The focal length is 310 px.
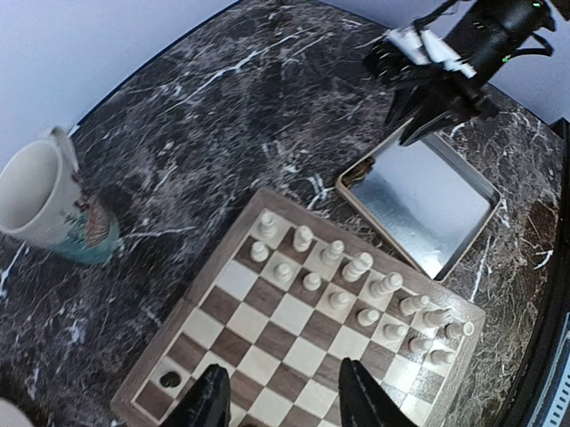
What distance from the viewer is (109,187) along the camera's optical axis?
35.7 cm

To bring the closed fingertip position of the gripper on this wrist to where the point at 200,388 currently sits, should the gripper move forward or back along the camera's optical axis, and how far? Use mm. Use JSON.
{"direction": "back", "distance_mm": 17}

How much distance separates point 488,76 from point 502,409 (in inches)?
14.15

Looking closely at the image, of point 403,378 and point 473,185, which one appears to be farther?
point 473,185

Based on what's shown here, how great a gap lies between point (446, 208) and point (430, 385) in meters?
0.210

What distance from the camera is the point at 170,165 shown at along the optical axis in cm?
36.8

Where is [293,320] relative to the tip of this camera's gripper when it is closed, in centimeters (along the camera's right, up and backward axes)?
(1.2, -4.3, -17.8)

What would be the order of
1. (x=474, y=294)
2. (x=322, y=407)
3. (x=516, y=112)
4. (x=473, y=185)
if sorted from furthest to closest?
(x=516, y=112) > (x=473, y=185) > (x=474, y=294) > (x=322, y=407)

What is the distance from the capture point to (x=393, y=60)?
18.5 cm

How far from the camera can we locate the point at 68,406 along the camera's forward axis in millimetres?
247

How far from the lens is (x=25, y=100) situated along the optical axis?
0.318 meters

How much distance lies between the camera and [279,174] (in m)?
0.360

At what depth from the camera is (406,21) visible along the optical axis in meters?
0.525

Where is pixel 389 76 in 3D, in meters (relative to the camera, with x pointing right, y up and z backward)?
(0.077, 0.095, -0.185)

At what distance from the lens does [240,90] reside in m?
0.418

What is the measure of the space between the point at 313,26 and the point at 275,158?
31.4 cm

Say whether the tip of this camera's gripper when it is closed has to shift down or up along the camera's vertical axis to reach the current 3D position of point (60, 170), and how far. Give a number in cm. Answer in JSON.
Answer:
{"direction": "up", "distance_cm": 9.1}

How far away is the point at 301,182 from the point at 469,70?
0.220 meters

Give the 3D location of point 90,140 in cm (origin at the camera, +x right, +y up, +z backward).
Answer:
(-28.0, 11.0, -39.0)

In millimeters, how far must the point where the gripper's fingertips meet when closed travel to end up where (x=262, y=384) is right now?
182

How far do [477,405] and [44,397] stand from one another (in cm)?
50.7

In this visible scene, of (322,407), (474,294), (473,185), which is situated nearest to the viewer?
(322,407)

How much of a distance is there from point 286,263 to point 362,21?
50.2 centimetres

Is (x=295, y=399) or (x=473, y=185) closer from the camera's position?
(x=295, y=399)

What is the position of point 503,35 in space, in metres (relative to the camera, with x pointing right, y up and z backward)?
(0.186, 0.148, -0.173)

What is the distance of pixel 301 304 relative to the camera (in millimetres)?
276

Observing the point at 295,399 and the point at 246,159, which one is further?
the point at 246,159
